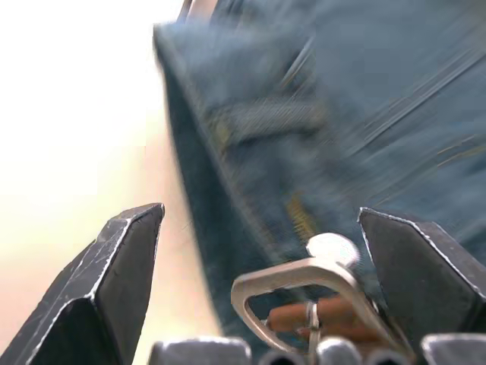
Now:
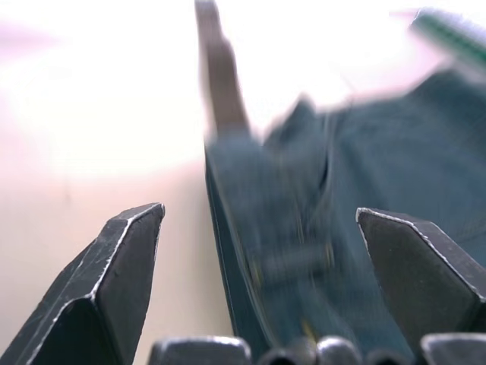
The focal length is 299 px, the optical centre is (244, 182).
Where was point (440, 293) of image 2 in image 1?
on the gripper
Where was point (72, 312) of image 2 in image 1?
on the gripper
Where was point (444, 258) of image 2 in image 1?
on the gripper
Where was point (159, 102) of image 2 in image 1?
[118, 32]
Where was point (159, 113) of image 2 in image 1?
[122, 45]
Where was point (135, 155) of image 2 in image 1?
[106, 101]
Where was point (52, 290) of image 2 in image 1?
on the gripper
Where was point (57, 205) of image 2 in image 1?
[35, 175]
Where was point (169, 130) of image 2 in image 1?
[138, 63]
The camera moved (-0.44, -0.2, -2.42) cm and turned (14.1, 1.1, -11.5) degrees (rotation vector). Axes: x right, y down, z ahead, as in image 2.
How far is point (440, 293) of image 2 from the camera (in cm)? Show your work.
In image 1: it moves with the camera, so can't triangulate
Depth ~ 6.5 cm
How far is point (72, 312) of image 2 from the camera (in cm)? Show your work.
In image 1: it moves with the camera, so can't triangulate
Depth ~ 5.5 cm
